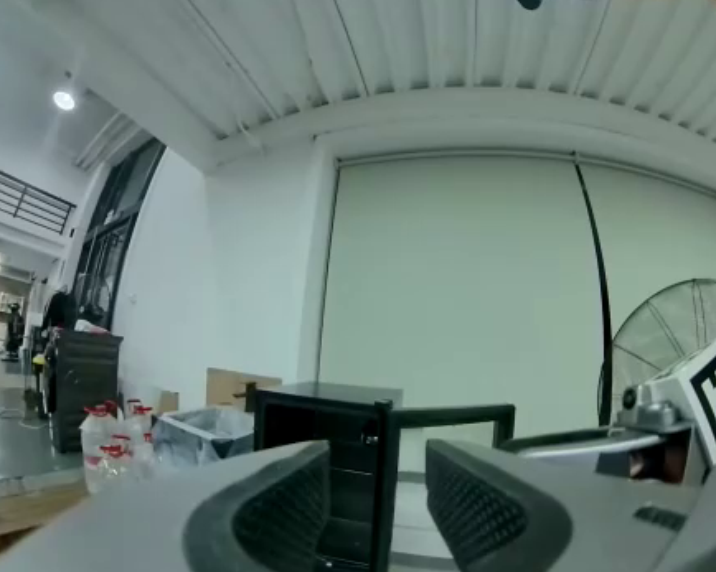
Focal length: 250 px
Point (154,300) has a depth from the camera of 1.8 meters.
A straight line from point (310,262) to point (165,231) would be 1.7 meters long.
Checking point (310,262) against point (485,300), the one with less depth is point (485,300).
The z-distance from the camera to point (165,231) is 2.0 meters.
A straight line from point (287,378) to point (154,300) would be 1.5 meters long.
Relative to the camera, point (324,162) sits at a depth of 1.7 meters.
